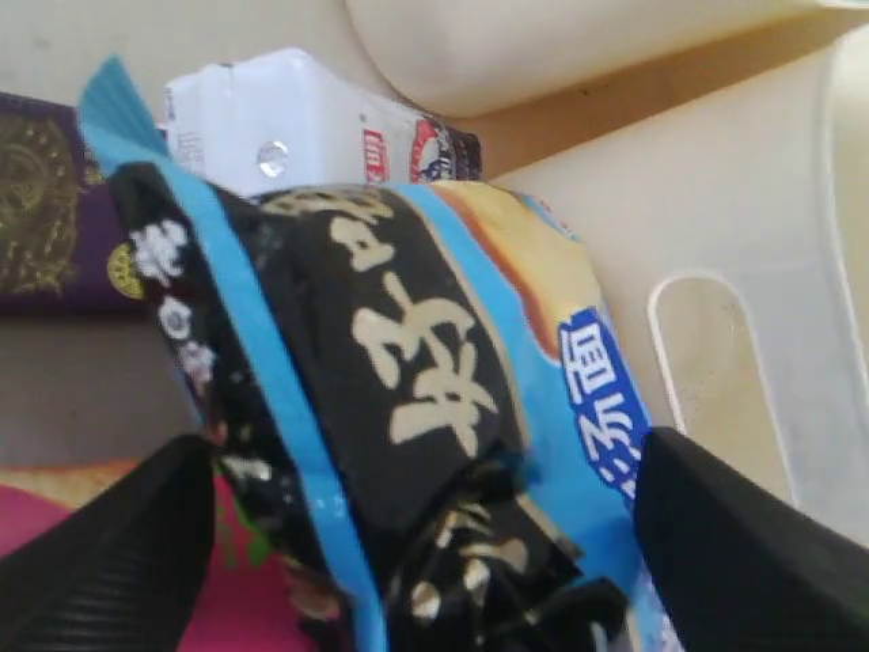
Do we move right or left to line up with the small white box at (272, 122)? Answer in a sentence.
I'm going with left.
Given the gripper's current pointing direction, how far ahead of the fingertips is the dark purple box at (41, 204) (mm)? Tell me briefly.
The dark purple box at (41, 204): 48 mm.
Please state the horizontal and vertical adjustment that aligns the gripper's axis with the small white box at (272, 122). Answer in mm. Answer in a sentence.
To line the gripper up with the small white box at (272, 122) in its own frame, it should move 34 mm left and 57 mm up.
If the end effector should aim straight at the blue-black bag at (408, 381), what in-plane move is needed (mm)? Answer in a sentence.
Move 3 mm left and 30 mm up to align with the blue-black bag at (408, 381).
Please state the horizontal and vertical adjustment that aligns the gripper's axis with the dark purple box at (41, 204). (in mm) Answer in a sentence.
86 mm left and 39 mm up should do it.
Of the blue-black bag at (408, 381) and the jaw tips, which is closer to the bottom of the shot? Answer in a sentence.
The jaw tips are closer to the bottom edge than the blue-black bag at (408, 381).
